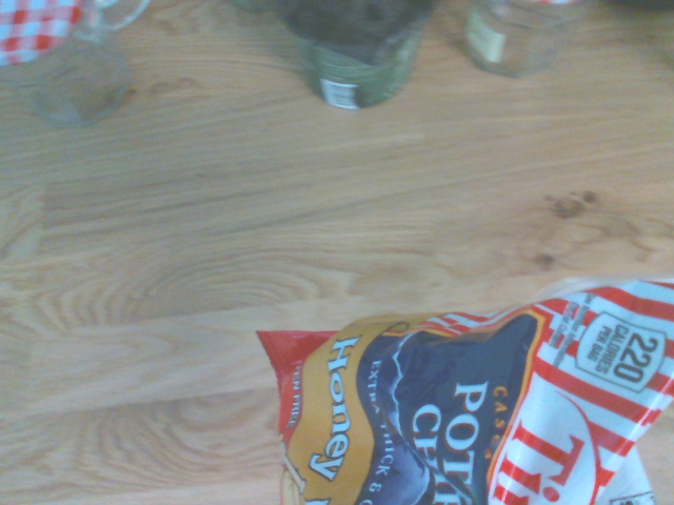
**Question:** Where along the depth axis is the surface at (350, 298), counting from the camera (cm)? Just the number.
**Answer:** 39.1

**Question:** Tell me the distance between the camera and the surface at (129, 418). Measure in cm. Just the number.
**Answer:** 38.0

**Question:** Estimate, in the real 3D scene, the distance from the surface at (214, 351) to the surface at (129, 418). Measure in cm. Just the number.
**Answer:** 6.2

